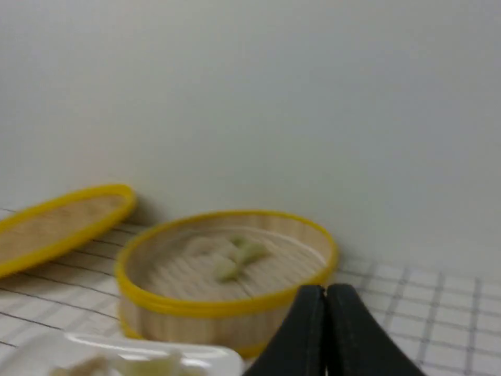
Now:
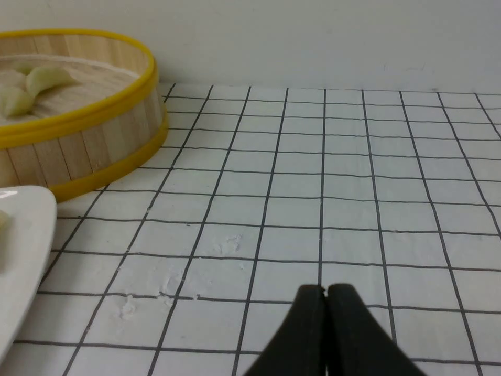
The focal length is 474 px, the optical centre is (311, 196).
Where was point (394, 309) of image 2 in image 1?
out of view
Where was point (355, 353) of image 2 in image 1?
on the gripper
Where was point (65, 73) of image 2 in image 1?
[264, 247]
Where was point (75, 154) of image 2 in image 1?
[263, 327]
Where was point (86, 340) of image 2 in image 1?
out of view
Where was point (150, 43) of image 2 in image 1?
[330, 226]
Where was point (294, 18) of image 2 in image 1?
[456, 219]
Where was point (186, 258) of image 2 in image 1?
out of view
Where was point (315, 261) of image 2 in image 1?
out of view
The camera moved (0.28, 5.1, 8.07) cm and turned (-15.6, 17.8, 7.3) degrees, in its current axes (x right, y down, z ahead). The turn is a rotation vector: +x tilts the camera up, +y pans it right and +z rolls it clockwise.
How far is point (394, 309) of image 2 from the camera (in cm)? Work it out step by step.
Match in image 1: out of view, so can't triangulate
Depth by eye ≈ 32.0 cm
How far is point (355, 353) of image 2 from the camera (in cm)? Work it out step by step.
Match in image 1: it moves with the camera, so can't triangulate
Depth by eye ≈ 8.3 cm
